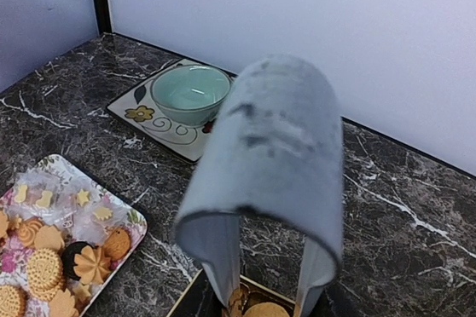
**Seen from the camera, would moving leftward make the gripper's sideways miss of the golden cookie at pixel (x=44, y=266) worse?**
No

**If this image were projected onto a see-through screen, is the golden cookie on the left or right for viewers behind the screen?**
Right

